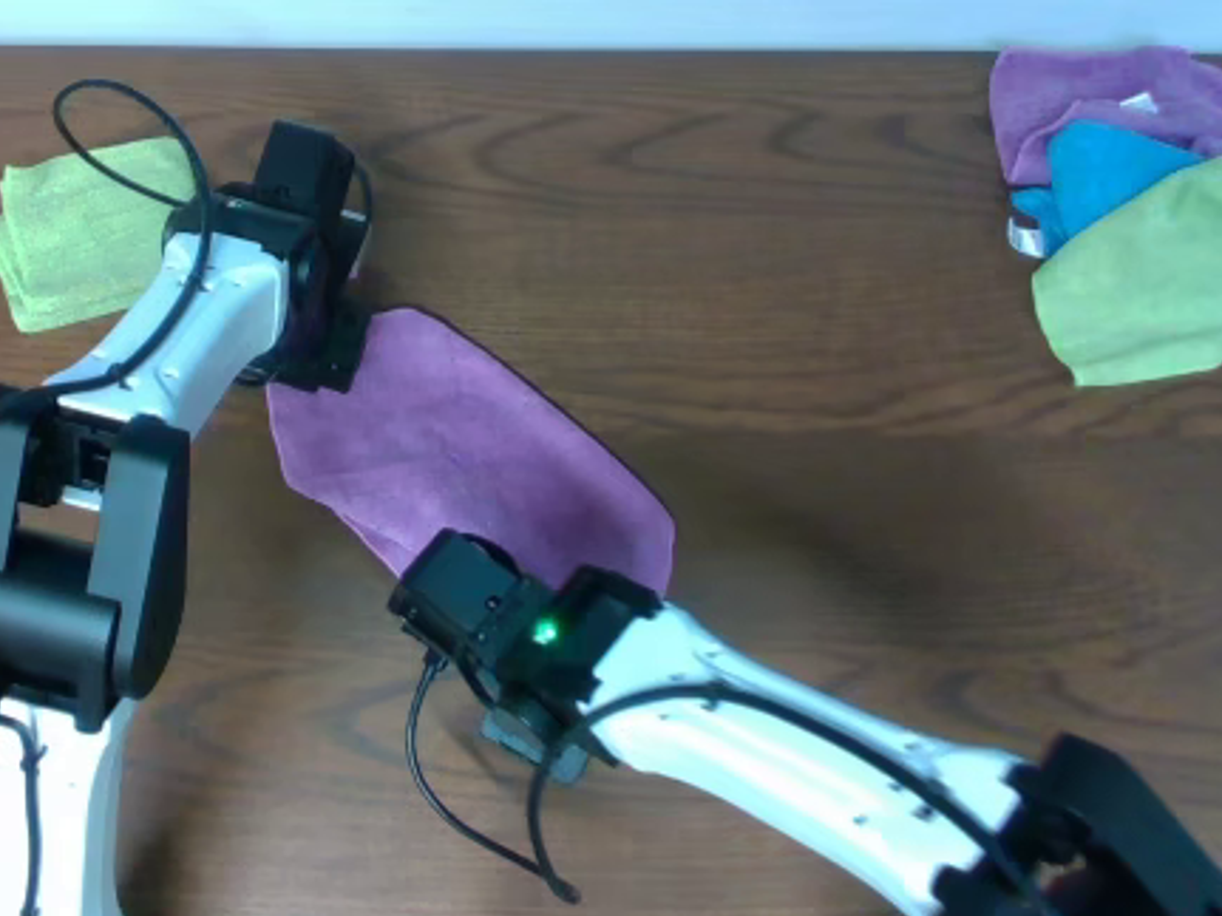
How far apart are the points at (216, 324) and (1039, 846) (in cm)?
41.9
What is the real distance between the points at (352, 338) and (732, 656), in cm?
43.1
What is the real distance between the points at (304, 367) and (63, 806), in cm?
37.7
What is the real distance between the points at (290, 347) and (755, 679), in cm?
41.8
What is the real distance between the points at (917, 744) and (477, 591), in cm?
24.2
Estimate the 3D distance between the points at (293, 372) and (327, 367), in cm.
2.4
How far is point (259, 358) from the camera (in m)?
0.884
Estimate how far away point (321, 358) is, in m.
0.884
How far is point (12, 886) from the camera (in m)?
0.629
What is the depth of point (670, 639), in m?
0.556
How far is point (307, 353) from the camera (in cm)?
85.7
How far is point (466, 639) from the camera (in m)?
0.666
